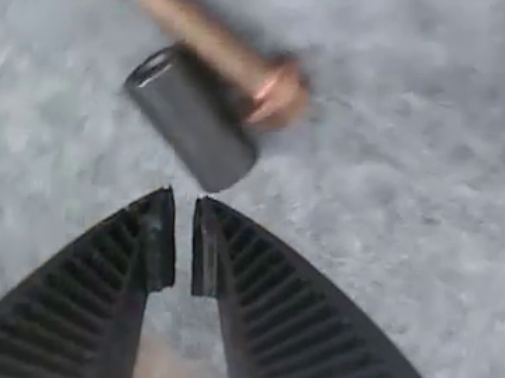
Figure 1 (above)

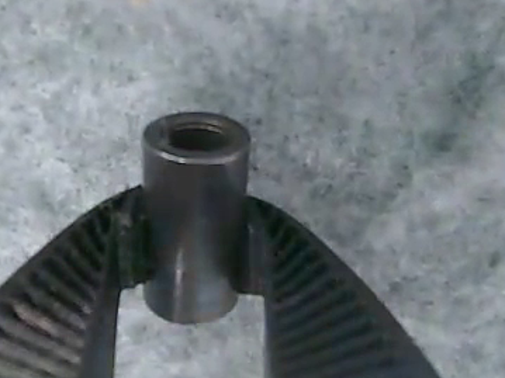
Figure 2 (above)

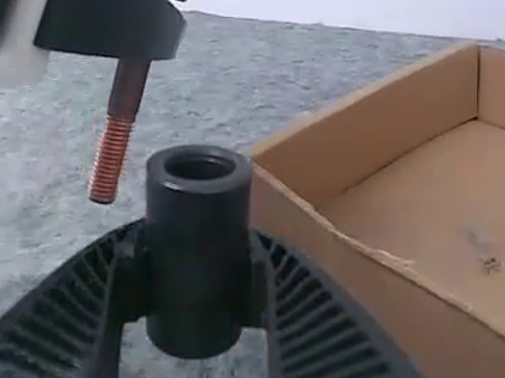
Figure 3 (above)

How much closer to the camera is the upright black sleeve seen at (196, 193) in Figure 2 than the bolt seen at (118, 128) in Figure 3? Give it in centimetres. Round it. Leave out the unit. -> 8
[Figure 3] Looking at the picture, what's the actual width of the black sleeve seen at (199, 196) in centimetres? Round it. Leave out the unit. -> 2
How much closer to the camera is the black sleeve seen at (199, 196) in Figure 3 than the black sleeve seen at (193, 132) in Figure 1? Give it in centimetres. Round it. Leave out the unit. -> 5
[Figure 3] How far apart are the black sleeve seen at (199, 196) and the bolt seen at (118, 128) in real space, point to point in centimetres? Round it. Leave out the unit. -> 9
